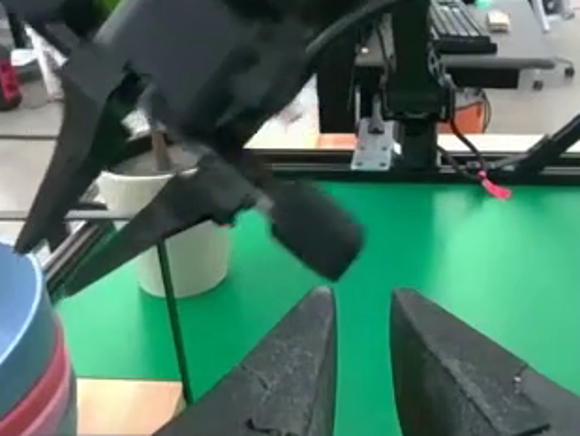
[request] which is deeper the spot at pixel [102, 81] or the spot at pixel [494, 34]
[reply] spot at pixel [494, 34]
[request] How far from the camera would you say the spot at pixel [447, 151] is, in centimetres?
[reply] 83.0
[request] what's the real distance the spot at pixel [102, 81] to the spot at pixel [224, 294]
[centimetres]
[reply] 38.7
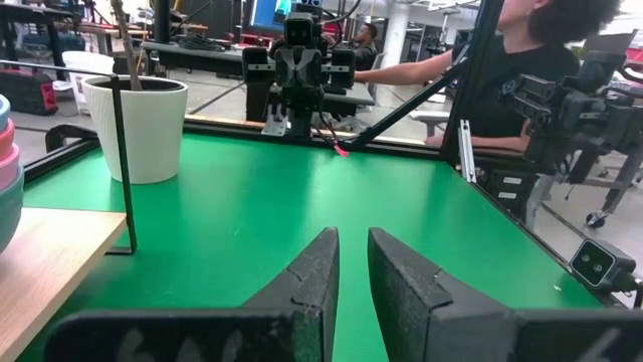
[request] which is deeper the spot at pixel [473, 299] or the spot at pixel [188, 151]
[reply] spot at pixel [188, 151]
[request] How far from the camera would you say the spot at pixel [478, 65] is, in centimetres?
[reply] 70.3
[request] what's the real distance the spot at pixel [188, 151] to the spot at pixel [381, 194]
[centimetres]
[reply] 37.4
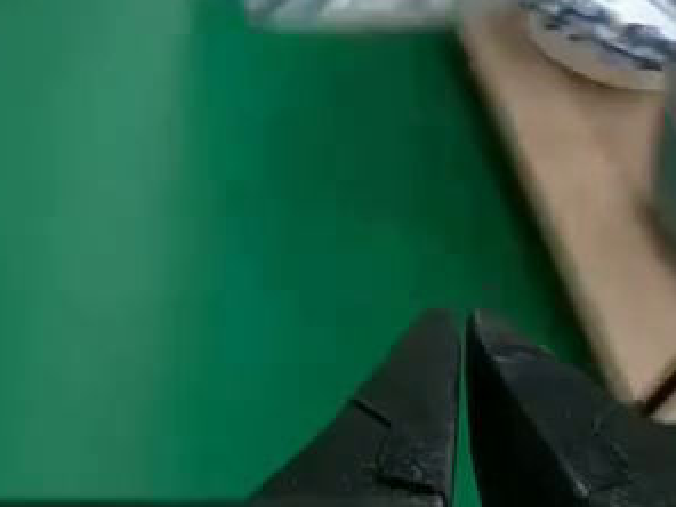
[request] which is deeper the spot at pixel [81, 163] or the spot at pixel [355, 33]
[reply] spot at pixel [355, 33]
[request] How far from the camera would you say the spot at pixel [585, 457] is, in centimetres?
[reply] 6.4
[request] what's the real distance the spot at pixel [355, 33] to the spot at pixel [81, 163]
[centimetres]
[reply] 23.6
